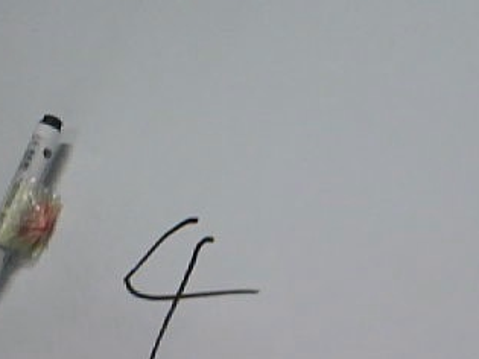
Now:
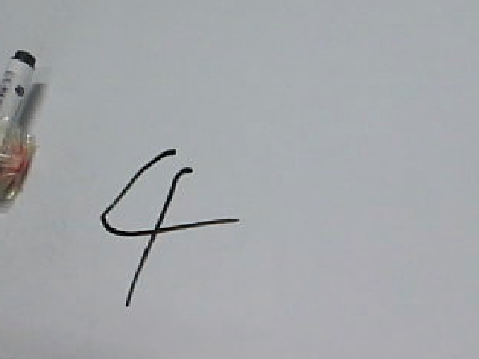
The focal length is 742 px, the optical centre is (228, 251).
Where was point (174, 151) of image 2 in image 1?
[196, 219]
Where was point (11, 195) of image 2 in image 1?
[36, 252]
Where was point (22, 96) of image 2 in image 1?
[48, 158]
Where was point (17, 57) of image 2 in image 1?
[44, 120]
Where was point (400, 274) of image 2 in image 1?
[412, 356]
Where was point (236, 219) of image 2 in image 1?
[256, 291]
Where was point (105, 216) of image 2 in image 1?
[128, 279]
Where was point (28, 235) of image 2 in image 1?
[52, 292]
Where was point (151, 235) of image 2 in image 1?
[173, 300]
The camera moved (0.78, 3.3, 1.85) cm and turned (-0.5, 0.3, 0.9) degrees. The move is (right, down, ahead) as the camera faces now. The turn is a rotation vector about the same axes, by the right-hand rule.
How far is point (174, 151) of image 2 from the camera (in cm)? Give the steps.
Match in image 1: (196, 219)
Lens distortion: small
Corrected for the turn = (196, 219) rotated by (0.5, -0.3, -0.9) degrees = (192, 213)
Parallax in y = 213 - 151 = 62 px
Pixels from centre = 213 - 251 = -38 px
Depth = (focal length * move down - pixels from centre * move ahead) / parallax = (742 * 3.3 - (-38) * 1.85) / 62 = (2448.6 - (-70.3)) / 62 = 2518.9 / 62 = 40.6 cm
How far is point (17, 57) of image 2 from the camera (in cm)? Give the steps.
Match in image 1: (44, 120)
Lens distortion: small
Corrected for the turn = (44, 120) rotated by (0.5, -0.3, -0.9) degrees = (37, 116)
Parallax in y = 116 - 57 = 59 px
Pixels from centre = 116 - 251 = -135 px
Depth = (focal length * move down - pixels from centre * move ahead) / parallax = (742 * 3.3 - (-135) * 1.85) / 59 = (2448.6 - (-249.75)) / 59 = 2698.35 / 59 = 45.7 cm
